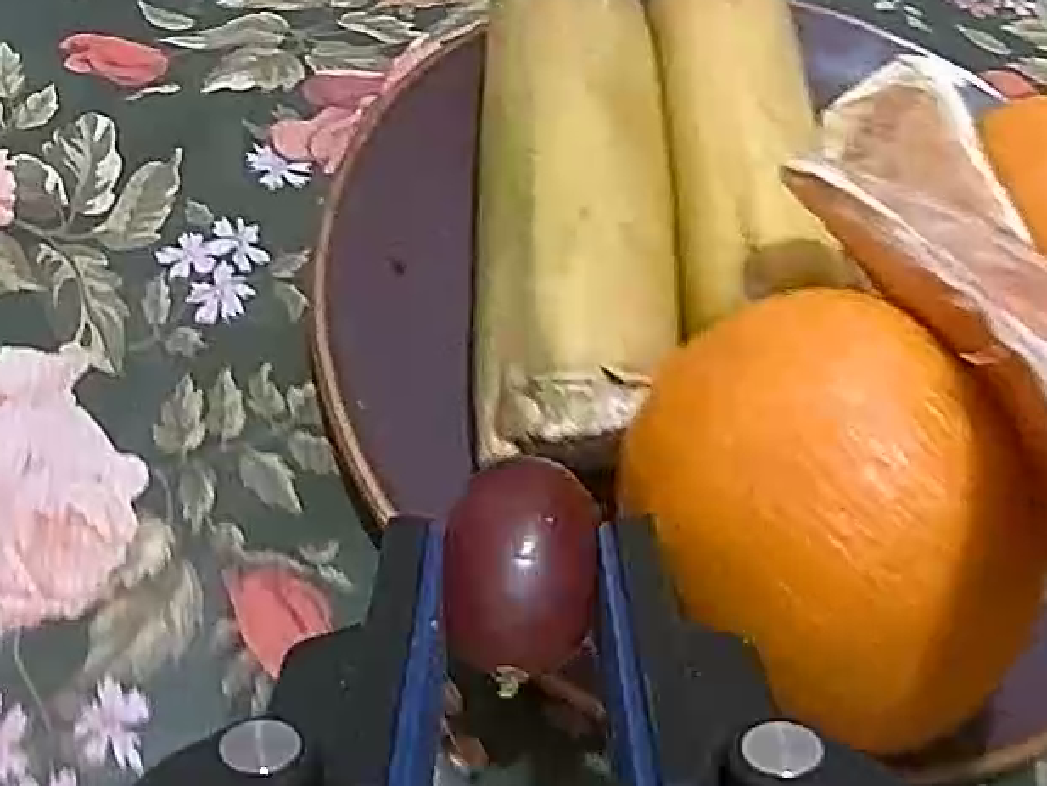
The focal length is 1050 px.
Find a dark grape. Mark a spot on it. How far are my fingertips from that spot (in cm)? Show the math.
Where the fingertips would meet: pixel (526, 557), depth ~ 13.1 cm
Dark grape: pixel (521, 588), depth ~ 11.3 cm
Forward = object depth - fingertip depth = 11.3 - 13.1 = -1.8 cm
Right of the fingertips ~ 0.0 cm
Down from the fingertips ~ -0.1 cm
Total distance = sqrt(forward**2 + right**2 + down**2) = sqrt((-1.8)**2 + 0.0**2 + (-0.1)**2) = 1.8 cm
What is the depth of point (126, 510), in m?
0.159
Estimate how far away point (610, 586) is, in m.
0.109
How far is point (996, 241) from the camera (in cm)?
13.8
